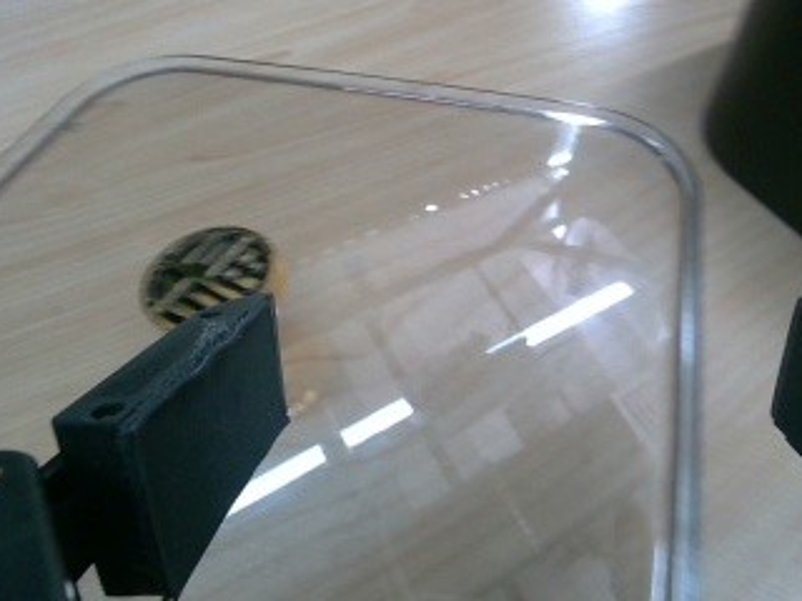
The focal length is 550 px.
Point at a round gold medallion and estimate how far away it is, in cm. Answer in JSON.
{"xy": [214, 266], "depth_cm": 13.3}
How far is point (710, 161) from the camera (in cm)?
20.1
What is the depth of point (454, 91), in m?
0.226
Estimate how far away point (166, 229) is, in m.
0.185
